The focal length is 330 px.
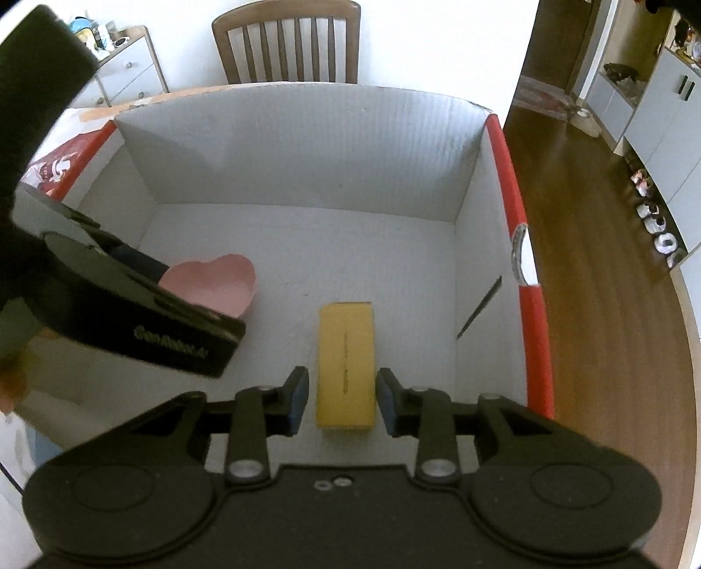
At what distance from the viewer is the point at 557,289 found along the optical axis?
3.485 feet

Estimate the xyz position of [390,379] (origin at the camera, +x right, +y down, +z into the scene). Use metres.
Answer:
(0.017, 0.030, 0.118)

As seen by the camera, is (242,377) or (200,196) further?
(200,196)

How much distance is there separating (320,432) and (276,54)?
109.0 cm

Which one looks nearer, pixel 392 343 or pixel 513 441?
pixel 513 441

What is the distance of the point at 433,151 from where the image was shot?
0.190 m

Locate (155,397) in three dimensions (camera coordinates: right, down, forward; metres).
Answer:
(-0.126, 0.066, 0.185)

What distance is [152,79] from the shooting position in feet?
2.720

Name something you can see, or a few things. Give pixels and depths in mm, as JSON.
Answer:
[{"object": "white box", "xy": [306, 145], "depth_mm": 202}, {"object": "yellow carton", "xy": [347, 363], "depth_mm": 163}]

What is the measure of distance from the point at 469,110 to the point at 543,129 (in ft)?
6.787

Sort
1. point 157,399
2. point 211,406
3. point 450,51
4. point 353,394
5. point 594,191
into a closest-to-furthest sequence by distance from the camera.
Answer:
1. point 211,406
2. point 353,394
3. point 157,399
4. point 450,51
5. point 594,191

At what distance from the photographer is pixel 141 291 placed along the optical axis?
0.317 ft

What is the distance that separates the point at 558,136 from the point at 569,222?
0.807 m

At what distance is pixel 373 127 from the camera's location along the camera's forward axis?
0.602ft

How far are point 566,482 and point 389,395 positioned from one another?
6.8 centimetres

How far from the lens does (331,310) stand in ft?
0.586

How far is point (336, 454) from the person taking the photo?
17.3cm

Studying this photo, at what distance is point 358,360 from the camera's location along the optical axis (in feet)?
0.537
